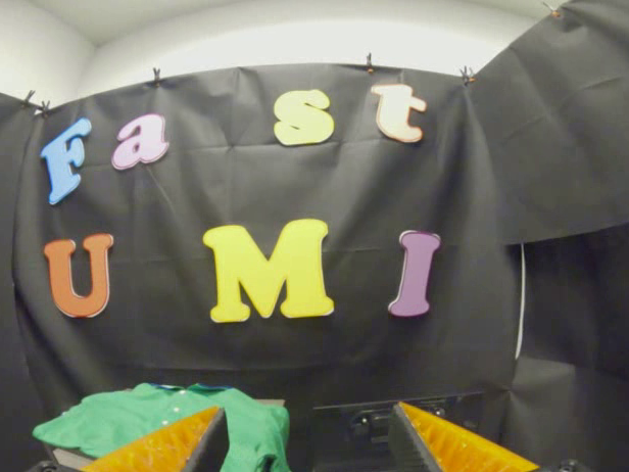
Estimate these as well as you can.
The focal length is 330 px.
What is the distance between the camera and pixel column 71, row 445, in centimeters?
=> Approx. 26.9 cm.
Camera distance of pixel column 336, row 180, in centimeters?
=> Approx. 101.6 cm.
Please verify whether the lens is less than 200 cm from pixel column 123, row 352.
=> Yes.
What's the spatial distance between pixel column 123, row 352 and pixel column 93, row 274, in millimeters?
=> Approx. 327 mm.
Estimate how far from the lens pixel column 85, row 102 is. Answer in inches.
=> Approx. 40.4 in.
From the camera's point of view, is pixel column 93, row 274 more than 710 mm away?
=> Yes.
